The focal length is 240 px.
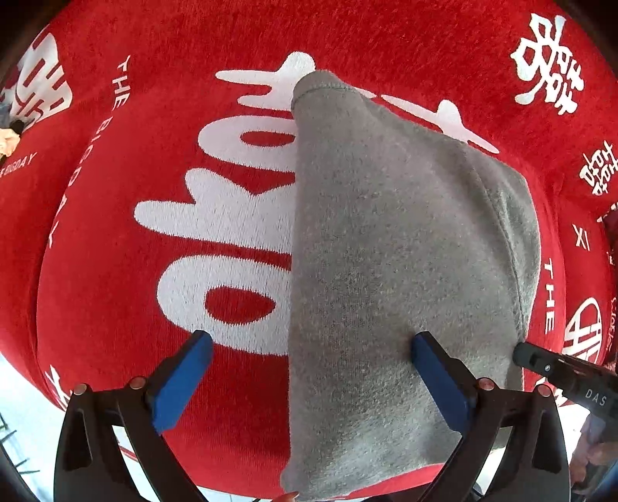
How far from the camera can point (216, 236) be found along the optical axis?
0.149m

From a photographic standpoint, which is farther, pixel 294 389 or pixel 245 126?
pixel 245 126

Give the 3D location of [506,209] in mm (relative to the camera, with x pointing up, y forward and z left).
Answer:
(35, 116, -135)

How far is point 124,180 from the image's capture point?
15.9 cm

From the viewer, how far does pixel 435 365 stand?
0.249ft

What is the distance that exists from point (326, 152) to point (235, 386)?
0.476 feet

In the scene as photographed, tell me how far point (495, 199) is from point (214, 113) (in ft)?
0.796

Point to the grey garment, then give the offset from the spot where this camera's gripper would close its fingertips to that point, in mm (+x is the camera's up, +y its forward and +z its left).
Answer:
[386, 270], offset (30, -31, -35)

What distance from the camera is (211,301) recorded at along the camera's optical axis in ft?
0.454

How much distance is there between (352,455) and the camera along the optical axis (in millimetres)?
81

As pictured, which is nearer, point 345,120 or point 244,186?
point 345,120

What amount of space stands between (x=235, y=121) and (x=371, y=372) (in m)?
0.210

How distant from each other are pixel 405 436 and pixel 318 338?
0.073 m

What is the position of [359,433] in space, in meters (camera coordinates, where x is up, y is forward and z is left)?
(-0.077, 0.084, -0.023)

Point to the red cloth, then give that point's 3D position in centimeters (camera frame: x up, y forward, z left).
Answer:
[116,309], at (-3.6, 13.1, 14.2)

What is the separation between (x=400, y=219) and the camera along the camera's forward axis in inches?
4.12

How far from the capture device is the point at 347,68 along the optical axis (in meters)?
0.194

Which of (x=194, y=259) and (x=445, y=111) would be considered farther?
(x=445, y=111)

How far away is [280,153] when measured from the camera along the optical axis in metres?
0.169
